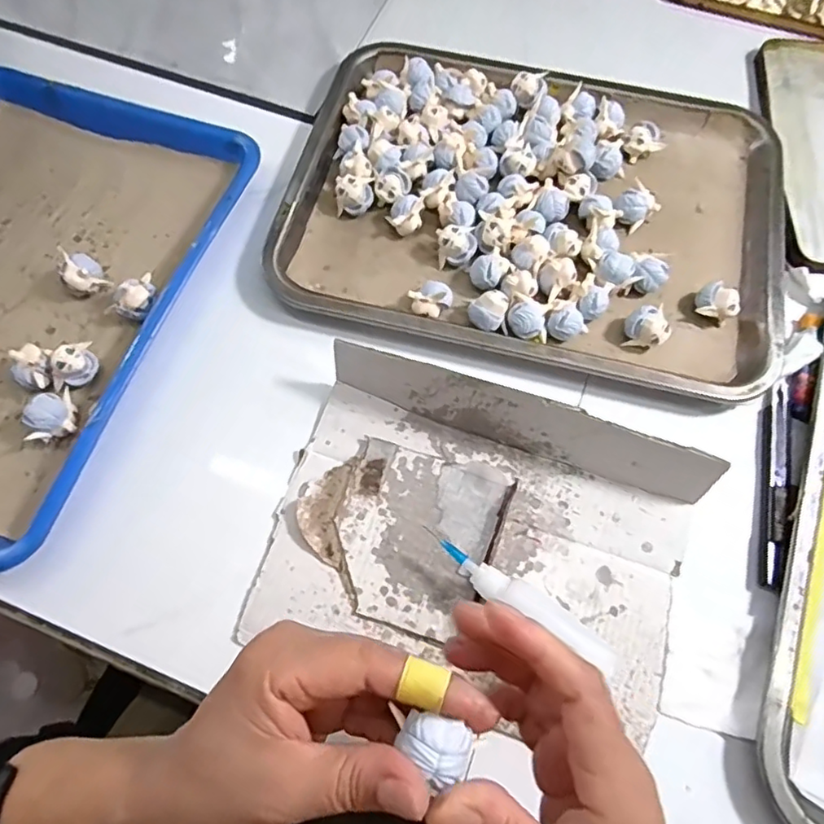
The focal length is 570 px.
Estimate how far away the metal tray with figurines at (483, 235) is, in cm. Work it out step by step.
Opposite edges: (285, 186), (783, 287)
True size ≈ 36.8 cm
Apparent size = sqrt((783 - 285)^2 + (287 - 186)^2) = 508 px
Depth = focal length * true size / apparent size = 570 * 36.8 / 508 = 41.3 cm
